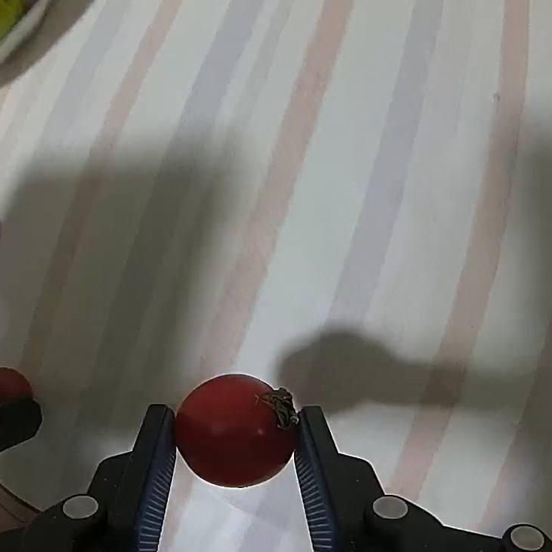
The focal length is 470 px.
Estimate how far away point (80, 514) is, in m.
0.072
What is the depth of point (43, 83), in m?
0.219
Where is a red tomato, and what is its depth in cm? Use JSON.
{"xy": [234, 429], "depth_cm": 11.1}
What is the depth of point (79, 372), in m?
0.192
